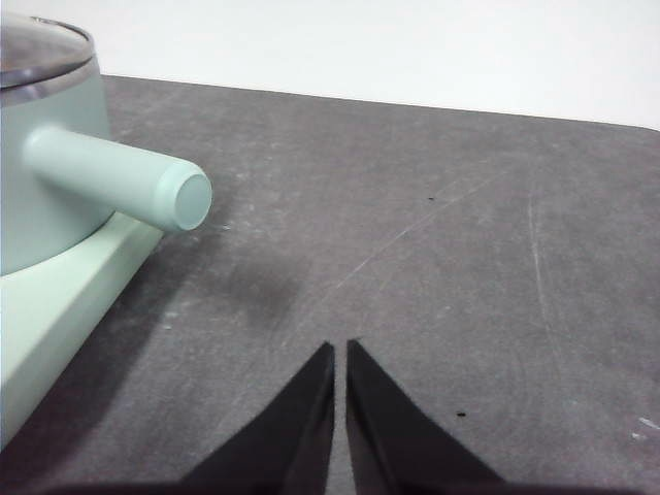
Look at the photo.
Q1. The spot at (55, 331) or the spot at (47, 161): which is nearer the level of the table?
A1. the spot at (55, 331)

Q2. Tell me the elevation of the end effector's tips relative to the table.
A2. approximately 11.4 centimeters

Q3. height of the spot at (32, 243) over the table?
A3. approximately 6.8 centimeters

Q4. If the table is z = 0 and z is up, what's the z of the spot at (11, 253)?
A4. approximately 6.6 centimeters

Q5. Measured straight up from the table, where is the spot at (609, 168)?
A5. approximately 0.0 centimeters

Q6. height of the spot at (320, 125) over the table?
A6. approximately 0.0 centimeters

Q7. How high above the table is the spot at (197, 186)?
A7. approximately 11.2 centimeters

